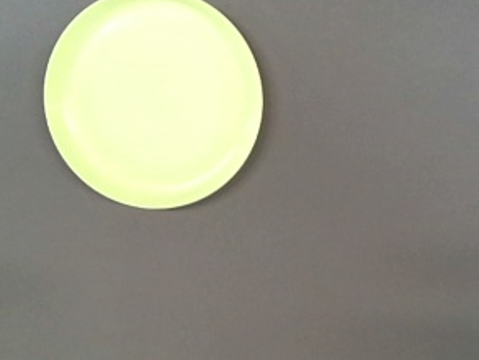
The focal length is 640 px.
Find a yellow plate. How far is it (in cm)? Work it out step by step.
Pixel: (152, 95)
Endpoints: (44, 99), (262, 99)
Size in pixels = 262 − 44 = 218 px
Physical size ≈ 18.5 cm
Distance = focal length × physical size / size in pixels = 640 × 18.5 / 218 = 54.3 cm
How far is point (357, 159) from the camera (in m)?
0.55
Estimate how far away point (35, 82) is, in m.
0.55
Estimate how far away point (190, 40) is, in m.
0.53
